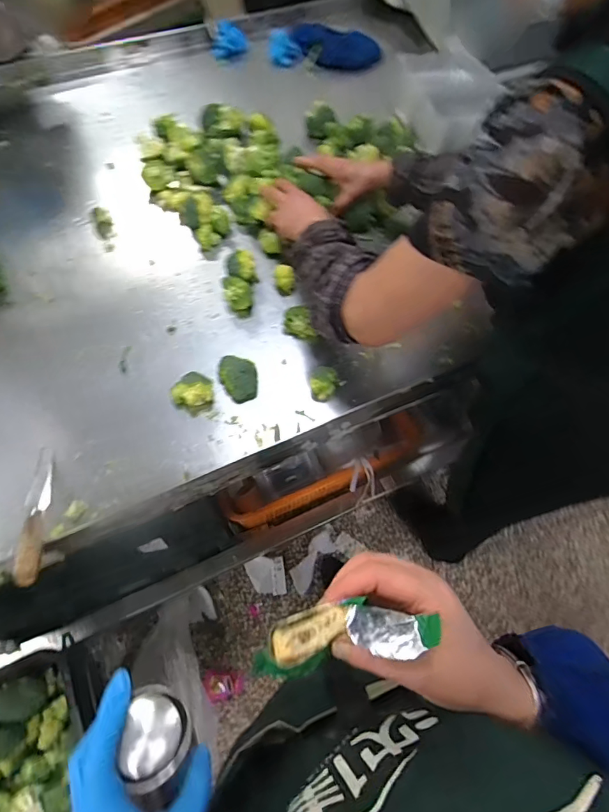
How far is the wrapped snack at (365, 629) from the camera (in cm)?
26.2
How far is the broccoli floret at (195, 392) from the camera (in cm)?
66.6
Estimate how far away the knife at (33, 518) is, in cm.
56.2
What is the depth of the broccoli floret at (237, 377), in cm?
68.1
